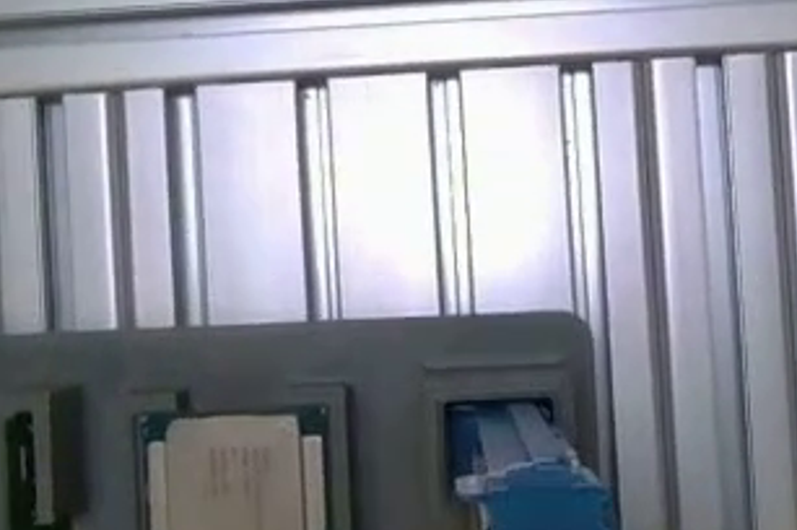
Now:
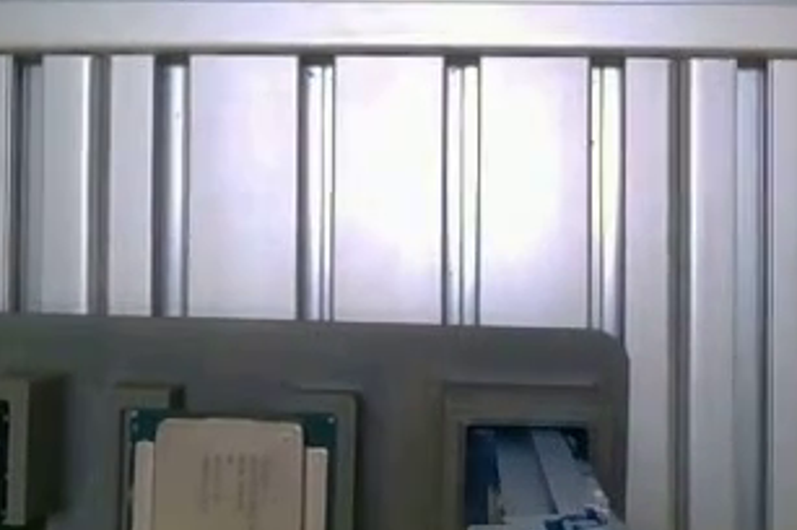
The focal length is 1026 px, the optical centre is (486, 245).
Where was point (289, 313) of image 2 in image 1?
[300, 315]
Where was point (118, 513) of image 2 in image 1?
[136, 508]
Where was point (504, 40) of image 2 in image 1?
[479, 54]
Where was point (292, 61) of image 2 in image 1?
[288, 85]
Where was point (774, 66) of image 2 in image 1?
[729, 61]
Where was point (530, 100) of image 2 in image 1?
[510, 106]
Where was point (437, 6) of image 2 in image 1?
[416, 27]
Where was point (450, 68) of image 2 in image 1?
[433, 83]
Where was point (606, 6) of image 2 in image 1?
[571, 17]
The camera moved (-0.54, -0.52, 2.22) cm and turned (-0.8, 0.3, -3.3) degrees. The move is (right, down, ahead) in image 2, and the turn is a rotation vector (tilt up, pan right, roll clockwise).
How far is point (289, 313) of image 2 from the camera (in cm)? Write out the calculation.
In image 1: (300, 315)
Lens distortion: small
Corrected for the turn = (300, 315) rotated by (0.8, -0.3, 3.3) degrees = (291, 290)
Shift in y = 290 − 313 = -23 px
Pixels from centre = 290 − 245 = 45 px
Depth = (focal length × move down − pixels from centre × move ahead) / shift = (1026 × (-0.52) − 45 × 2.22) / (-23) = (-533.52 − 99.9) / (-23) = -633.42 / (-23) = 27.5 cm
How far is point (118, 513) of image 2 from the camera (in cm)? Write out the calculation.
In image 1: (136, 508)
Lens distortion: small
Corrected for the turn = (136, 508) rotated by (0.8, -0.3, 3.3) degrees = (117, 473)
Shift in y = 473 − 513 = -40 px
Pixels from centre = 473 − 245 = 228 px
Depth = (focal length × move down − pixels from centre × move ahead) / shift = (1026 × (-0.52) − 228 × 2.22) / (-40) = (-533.52 − 506.16) / (-40) = -1039.68 / (-40) = 26.0 cm
